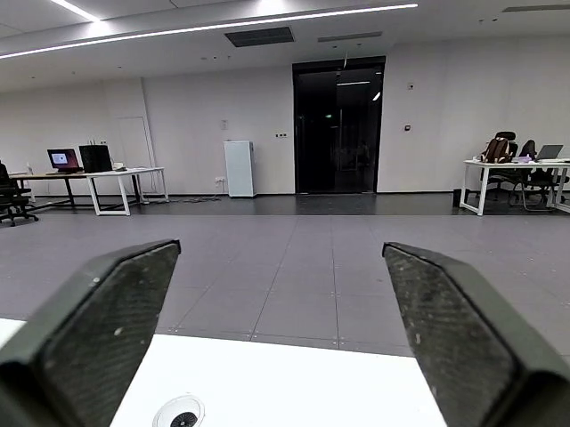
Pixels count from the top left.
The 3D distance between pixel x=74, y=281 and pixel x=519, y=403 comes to 3.6 in.
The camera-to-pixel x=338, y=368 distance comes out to 14.8 in.
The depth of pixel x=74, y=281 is 2.4 in.
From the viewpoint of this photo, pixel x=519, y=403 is 1.9 in away.
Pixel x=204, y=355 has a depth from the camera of 16.0 in.
